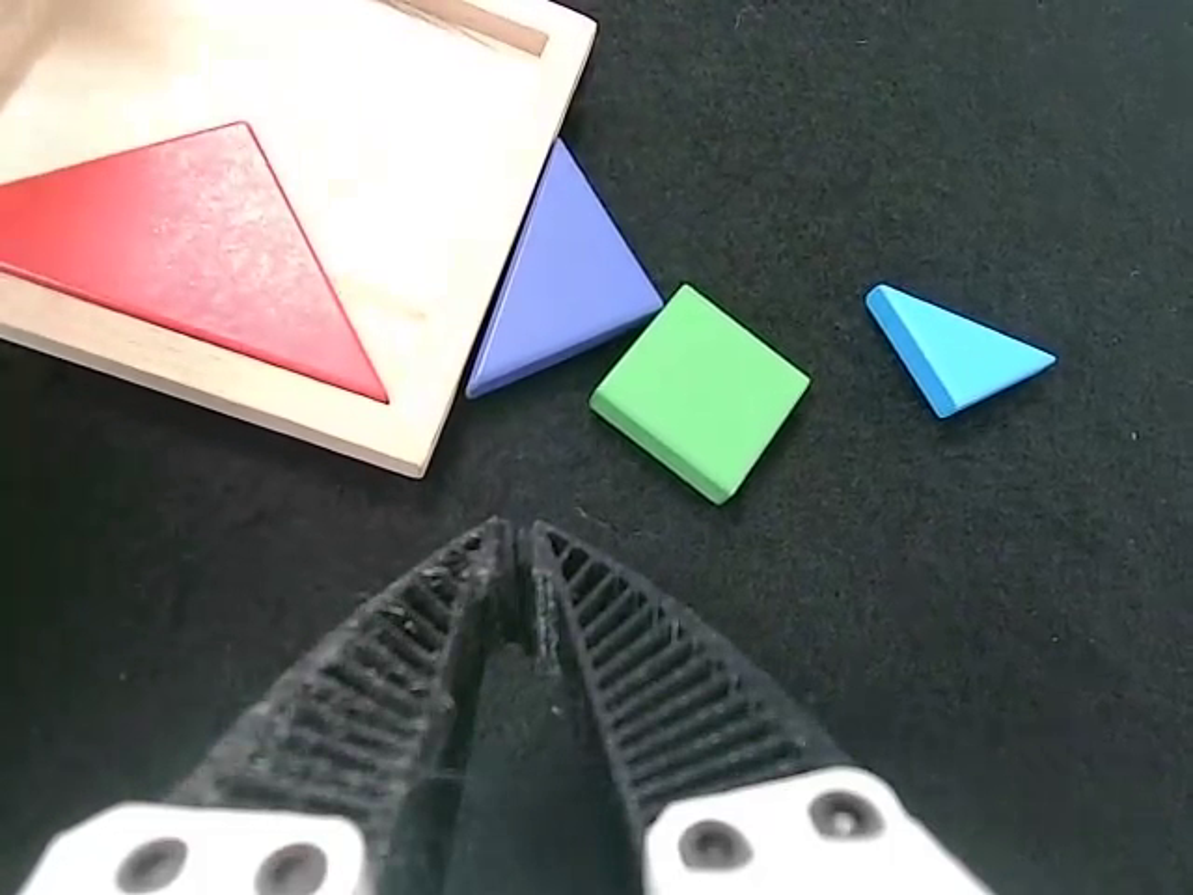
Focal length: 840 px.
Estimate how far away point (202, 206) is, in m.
0.174
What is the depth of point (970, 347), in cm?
19.9
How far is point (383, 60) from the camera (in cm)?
19.7
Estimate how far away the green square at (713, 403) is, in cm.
17.7
